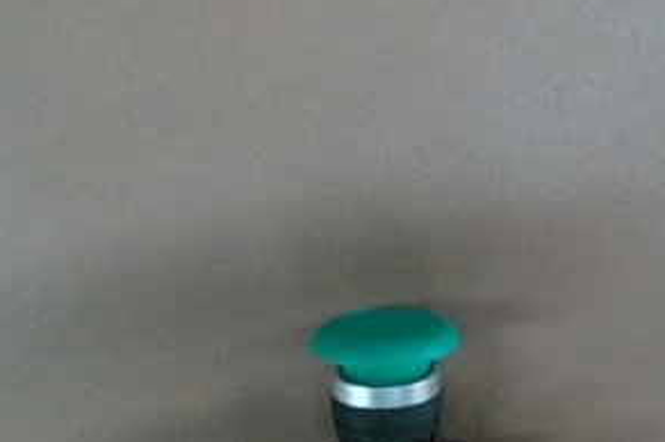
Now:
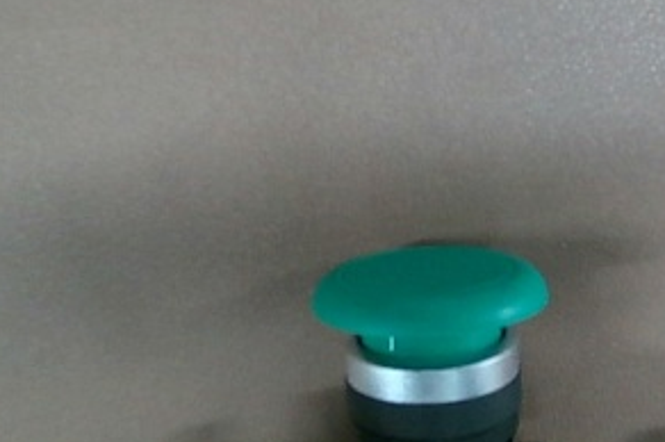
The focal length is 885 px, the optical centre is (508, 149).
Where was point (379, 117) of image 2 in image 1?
[350, 209]
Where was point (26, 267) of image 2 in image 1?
[117, 304]
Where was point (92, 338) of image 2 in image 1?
[159, 351]
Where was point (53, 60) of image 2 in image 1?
[139, 169]
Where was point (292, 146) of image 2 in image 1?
[294, 227]
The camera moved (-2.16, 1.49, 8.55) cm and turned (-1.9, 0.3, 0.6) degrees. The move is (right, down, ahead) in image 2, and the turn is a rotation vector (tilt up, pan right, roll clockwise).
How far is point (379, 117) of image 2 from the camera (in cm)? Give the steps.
In image 1: (350, 209)
Lens distortion: small
Without the rotation = (350, 209) rotated by (1.9, -0.3, -0.6) degrees = (346, 181)
Parallax in y = 181 − 117 = 64 px
Pixels from centre = 181 − 149 = 32 px
Depth = (focal length × move down − pixels from centre × move ahead) / parallax = (885 × 1.49 − 32 × 8.55) / 64 = (1318.65 − 273.6) / 64 = 1045.05 / 64 = 16.3 cm
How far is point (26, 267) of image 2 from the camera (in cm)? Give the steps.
In image 1: (117, 304)
Lens distortion: small
Without the rotation = (117, 304) rotated by (1.9, -0.3, -0.6) degrees = (115, 278)
Parallax in x = 115 − 26 = 89 px
Pixels from centre = 115 − 508 = -393 px
Depth = (focal length × move right − pixels from centre × move ahead) / parallax = (885 × (-2.16) − (-393) × 8.55) / 89 = (-1911.6 − (-3360.15)) / 89 = 1448.55 / 89 = 16.3 cm
